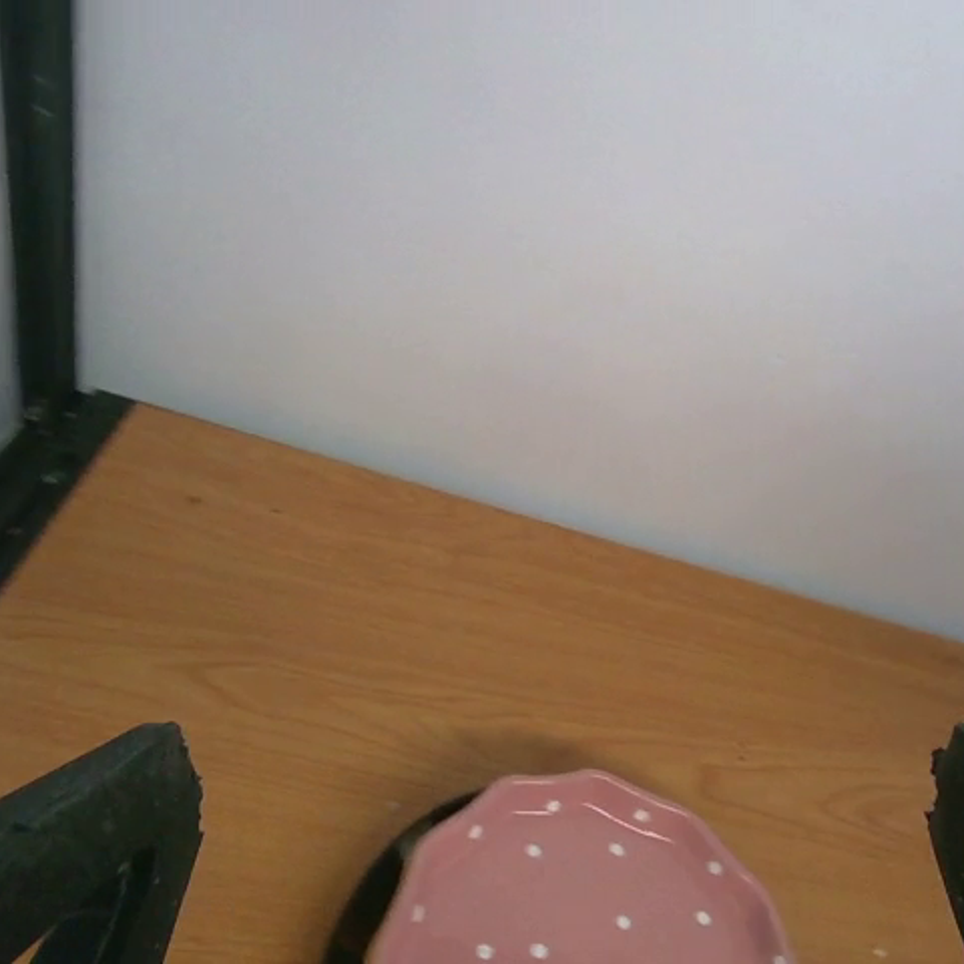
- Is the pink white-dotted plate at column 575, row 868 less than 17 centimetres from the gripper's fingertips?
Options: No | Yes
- No
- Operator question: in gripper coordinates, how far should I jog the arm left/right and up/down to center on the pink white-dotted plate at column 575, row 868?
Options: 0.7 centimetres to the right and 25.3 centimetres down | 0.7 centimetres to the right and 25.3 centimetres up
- 0.7 centimetres to the right and 25.3 centimetres down
